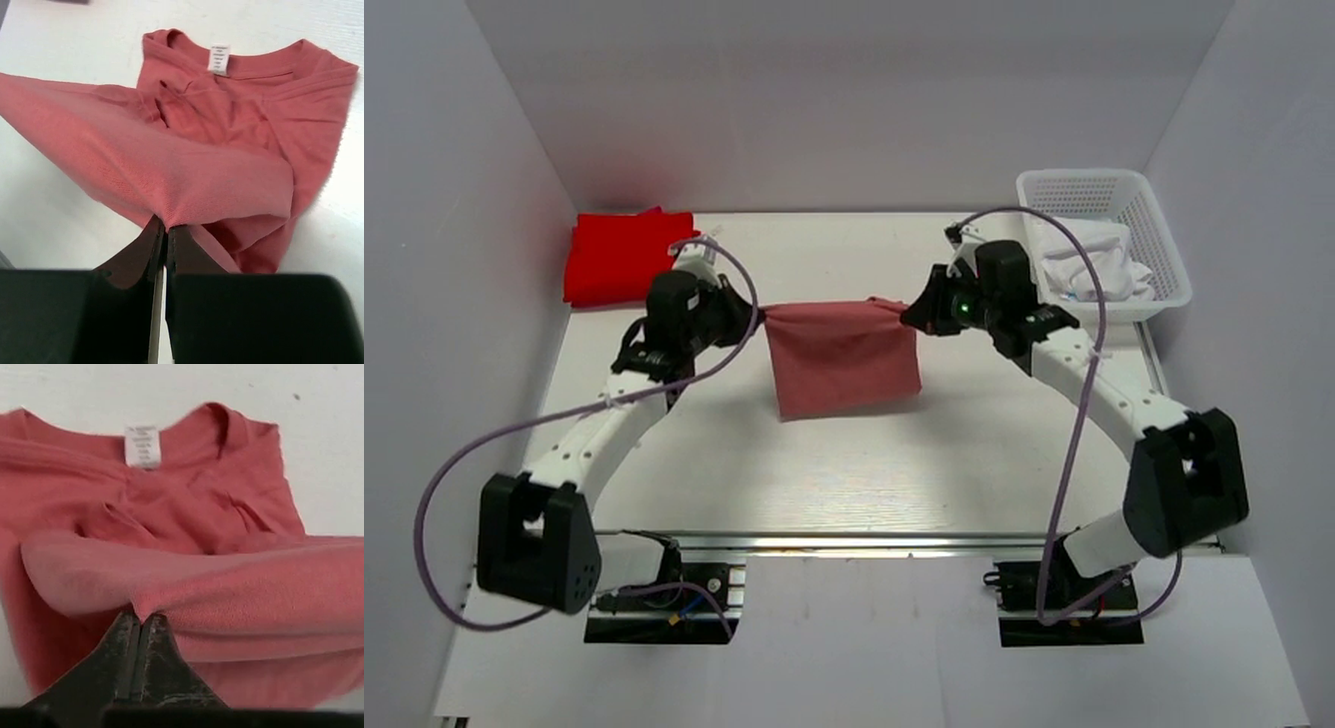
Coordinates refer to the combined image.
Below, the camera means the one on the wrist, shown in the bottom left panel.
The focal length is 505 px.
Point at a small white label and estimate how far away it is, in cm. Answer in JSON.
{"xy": [144, 446], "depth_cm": 36.6}
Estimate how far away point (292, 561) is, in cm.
17.6
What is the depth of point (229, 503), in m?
0.392
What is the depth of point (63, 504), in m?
0.324
